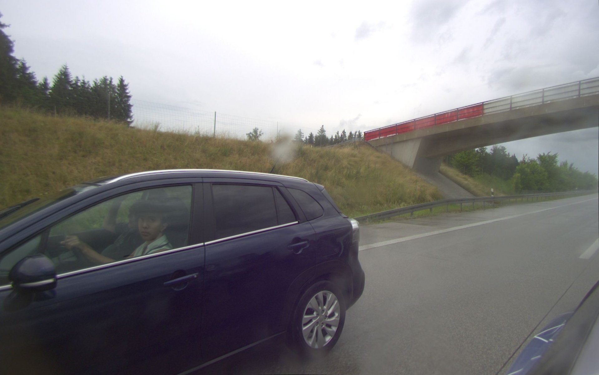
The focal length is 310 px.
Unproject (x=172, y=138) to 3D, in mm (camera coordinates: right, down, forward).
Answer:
(-6231, -2191, 15629)

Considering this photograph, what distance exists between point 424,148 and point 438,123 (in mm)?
2756

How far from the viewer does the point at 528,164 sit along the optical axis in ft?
138

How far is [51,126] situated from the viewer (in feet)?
41.6

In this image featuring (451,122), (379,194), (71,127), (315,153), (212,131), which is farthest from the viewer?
(451,122)

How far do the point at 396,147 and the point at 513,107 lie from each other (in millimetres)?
10313

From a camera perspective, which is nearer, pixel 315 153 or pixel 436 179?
pixel 315 153

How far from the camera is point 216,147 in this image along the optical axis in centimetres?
1708

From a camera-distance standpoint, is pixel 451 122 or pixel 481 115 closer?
pixel 481 115

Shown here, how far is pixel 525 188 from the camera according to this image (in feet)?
139

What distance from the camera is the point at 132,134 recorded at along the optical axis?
48.5 ft

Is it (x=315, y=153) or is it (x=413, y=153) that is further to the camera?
(x=413, y=153)

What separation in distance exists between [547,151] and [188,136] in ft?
191

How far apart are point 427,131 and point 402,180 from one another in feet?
38.5

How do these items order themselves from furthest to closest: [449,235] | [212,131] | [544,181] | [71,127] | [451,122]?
1. [544,181]
2. [451,122]
3. [212,131]
4. [71,127]
5. [449,235]

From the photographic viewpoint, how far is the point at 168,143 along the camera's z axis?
50.0 feet

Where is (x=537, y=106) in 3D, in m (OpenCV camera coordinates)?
(17.70, -5.45, 22.67)

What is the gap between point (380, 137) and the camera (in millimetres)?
32772

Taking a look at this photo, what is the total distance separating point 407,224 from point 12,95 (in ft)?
156

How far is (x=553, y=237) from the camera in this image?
853 centimetres

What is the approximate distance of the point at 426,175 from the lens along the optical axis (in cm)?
3064

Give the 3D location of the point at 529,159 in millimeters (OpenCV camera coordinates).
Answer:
(33350, -3337, 44069)

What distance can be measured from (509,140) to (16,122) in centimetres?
3351
